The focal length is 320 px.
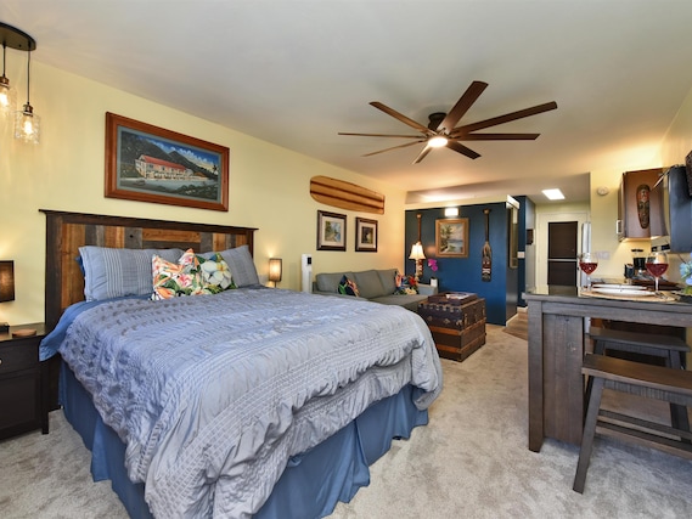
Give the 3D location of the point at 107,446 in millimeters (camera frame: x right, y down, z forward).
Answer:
(-1191, 935, 1581)

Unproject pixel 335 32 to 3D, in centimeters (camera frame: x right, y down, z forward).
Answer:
(-7, -144, 204)

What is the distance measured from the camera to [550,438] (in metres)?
2.09

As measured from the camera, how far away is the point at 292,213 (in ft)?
14.5

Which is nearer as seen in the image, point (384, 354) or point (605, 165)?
point (384, 354)

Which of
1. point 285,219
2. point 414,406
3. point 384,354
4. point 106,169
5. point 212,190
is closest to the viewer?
point 384,354

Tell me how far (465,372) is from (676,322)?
6.56 ft

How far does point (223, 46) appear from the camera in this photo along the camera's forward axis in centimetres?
219

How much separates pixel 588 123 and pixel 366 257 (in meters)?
3.56

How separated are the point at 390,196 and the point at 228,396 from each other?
5.84 meters

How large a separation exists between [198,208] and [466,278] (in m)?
4.80

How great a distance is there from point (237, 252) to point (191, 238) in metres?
0.48

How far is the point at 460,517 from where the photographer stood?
148cm

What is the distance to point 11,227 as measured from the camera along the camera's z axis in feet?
7.54

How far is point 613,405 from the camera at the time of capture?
2623 mm

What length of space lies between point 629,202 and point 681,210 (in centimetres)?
120

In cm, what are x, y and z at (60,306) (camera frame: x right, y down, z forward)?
(-224, 37, 247)

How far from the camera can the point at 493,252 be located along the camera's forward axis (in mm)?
5834

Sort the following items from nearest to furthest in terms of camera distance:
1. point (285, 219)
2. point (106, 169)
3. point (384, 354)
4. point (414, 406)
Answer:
1. point (384, 354)
2. point (414, 406)
3. point (106, 169)
4. point (285, 219)

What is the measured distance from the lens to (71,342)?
6.47 ft

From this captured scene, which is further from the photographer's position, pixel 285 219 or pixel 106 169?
pixel 285 219

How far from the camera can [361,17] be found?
1.91 metres

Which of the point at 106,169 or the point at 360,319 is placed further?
the point at 106,169
